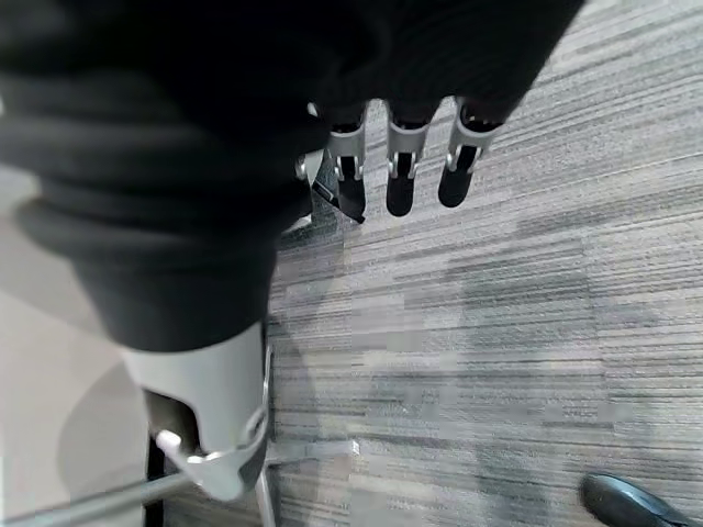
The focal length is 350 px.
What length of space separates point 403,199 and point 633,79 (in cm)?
65.4

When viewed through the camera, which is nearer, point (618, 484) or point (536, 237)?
point (618, 484)

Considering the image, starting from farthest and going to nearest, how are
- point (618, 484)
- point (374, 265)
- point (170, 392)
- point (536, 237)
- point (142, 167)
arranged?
point (374, 265) > point (536, 237) > point (618, 484) > point (170, 392) > point (142, 167)

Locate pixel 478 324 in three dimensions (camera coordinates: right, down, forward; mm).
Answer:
(249, 78, 607)

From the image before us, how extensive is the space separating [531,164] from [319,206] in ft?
1.451

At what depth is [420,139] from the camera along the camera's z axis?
138 millimetres

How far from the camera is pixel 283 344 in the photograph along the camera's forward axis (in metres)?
0.793

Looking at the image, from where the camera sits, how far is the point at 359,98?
6.6 cm

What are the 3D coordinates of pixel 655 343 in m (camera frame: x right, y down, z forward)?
(0.454, 0.090, 0.492)

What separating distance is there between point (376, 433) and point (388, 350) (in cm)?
15.5

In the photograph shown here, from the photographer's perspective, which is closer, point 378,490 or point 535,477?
point 535,477

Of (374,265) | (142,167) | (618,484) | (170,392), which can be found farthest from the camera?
(374,265)

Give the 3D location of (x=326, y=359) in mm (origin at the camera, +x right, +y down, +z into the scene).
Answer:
(-19, 169, 734)

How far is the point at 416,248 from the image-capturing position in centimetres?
68.9

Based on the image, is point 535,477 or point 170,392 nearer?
point 170,392

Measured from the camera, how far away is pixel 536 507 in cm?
51.7

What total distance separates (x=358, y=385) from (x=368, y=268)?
9.49 inches

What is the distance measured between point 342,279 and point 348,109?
2.232 feet

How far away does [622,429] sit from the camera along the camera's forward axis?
1.603ft

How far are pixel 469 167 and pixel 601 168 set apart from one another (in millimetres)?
558

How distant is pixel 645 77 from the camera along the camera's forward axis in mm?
558

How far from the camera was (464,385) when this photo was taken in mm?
600

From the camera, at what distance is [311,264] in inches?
31.74
